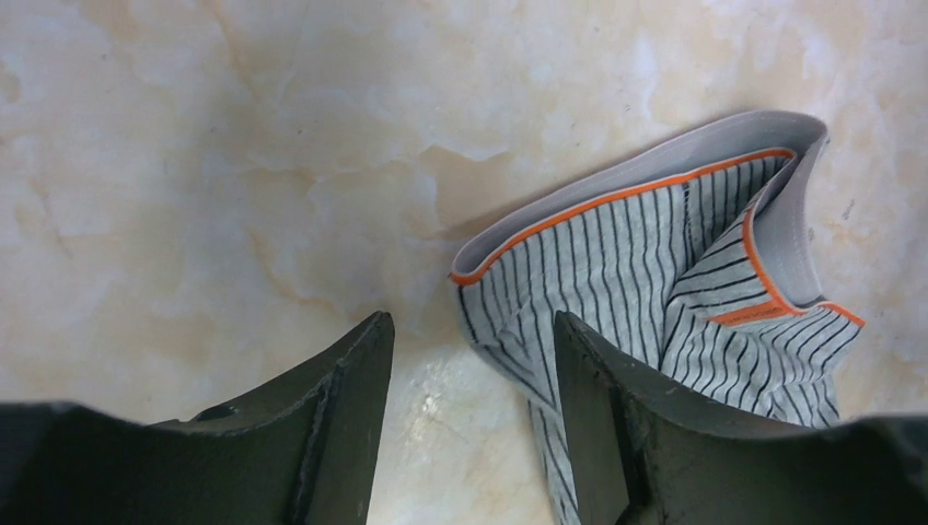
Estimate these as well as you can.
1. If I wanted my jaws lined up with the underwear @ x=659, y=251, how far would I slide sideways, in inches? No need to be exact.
right: 3 in
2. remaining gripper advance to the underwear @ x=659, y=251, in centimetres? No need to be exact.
4 cm
